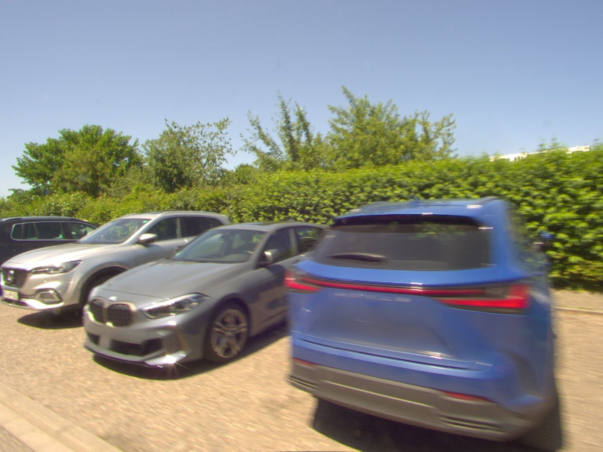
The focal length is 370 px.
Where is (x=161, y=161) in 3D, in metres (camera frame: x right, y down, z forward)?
(-7.95, -3.54, 21.35)

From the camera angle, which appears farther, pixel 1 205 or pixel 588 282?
pixel 1 205

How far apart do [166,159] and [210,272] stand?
770 inches

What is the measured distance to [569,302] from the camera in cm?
590

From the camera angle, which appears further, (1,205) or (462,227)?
(1,205)

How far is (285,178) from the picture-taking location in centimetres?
1029

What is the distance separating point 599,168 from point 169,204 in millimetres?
11473

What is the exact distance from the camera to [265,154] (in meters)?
11.0

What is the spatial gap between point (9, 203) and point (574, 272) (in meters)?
27.2

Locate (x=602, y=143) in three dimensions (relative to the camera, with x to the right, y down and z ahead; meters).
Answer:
(5.09, -1.34, 6.13)

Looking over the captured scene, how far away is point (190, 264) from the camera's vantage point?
468 centimetres

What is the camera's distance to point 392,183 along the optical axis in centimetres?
808

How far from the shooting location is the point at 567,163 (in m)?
6.50

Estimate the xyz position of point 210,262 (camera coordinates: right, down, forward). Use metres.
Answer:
(-1.17, 0.46, 4.78)

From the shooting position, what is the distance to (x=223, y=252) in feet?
20.3

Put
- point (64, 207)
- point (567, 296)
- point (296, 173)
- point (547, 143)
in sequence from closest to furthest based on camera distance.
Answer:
point (567, 296)
point (547, 143)
point (296, 173)
point (64, 207)

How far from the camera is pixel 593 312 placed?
526 centimetres

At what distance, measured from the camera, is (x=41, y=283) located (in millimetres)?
5346

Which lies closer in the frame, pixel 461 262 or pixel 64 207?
pixel 461 262

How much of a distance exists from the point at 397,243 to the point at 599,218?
577 cm

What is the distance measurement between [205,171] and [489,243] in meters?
25.6

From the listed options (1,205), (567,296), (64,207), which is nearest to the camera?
(567,296)

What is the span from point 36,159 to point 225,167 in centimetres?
1741
